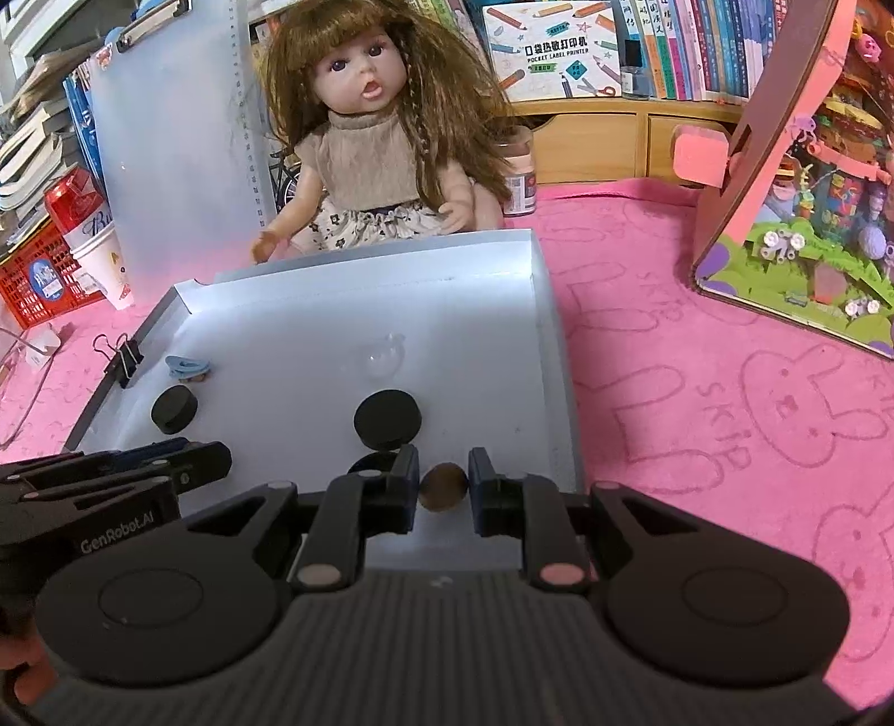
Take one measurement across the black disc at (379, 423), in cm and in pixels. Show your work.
Real size ≈ 3.3 cm
Edges: (357, 433), (418, 407)
Size in the image = √((418 - 357)² + (433 - 407)²) = 66 px
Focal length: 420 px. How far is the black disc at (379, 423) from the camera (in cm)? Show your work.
Distance from the camera = focal length · real size / size in the image = 420 · 3.3 / 66 = 21.0 cm
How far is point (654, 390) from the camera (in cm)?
19.6
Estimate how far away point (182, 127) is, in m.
0.30
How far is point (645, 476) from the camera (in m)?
0.17
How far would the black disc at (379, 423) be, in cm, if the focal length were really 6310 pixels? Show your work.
Distance from the camera = focal length · real size / size in the image = 6310 · 3.3 / 66 = 315.5 cm
